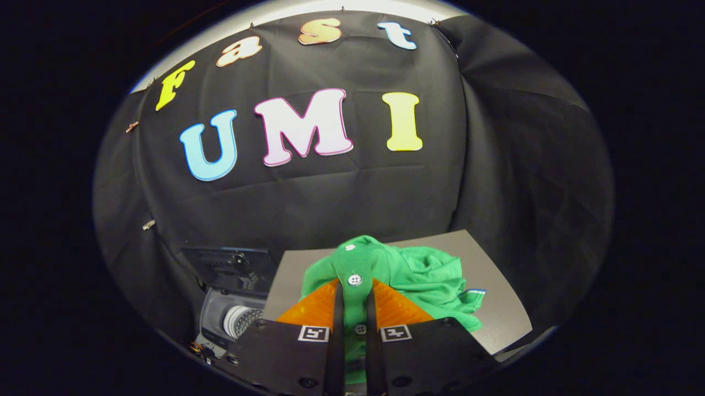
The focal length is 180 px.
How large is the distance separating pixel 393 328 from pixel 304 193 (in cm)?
69.0

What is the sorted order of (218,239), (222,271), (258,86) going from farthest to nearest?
(218,239)
(258,86)
(222,271)

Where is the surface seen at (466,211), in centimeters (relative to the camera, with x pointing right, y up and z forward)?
(53.0, -3.3, 75.6)

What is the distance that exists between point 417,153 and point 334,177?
36.5 cm

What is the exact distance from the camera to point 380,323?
0.078 meters

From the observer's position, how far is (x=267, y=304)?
21.5cm

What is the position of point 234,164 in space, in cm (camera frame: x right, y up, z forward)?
(-48.8, 18.8, 58.6)

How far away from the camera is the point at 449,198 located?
79.9 cm

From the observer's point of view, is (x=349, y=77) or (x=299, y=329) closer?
(x=299, y=329)

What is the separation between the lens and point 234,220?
0.686 metres

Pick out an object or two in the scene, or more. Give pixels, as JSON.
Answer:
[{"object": "grey table", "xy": [495, 308]}, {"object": "green shirt", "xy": [424, 280]}, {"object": "washing machine", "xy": [231, 319]}]

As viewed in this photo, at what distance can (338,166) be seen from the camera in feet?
2.236

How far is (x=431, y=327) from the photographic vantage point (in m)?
0.063

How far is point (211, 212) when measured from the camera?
0.638 metres

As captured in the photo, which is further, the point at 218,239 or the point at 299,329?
the point at 218,239

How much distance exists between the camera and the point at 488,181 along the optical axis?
1.991ft

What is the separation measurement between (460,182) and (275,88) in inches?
36.07

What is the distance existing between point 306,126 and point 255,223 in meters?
0.522
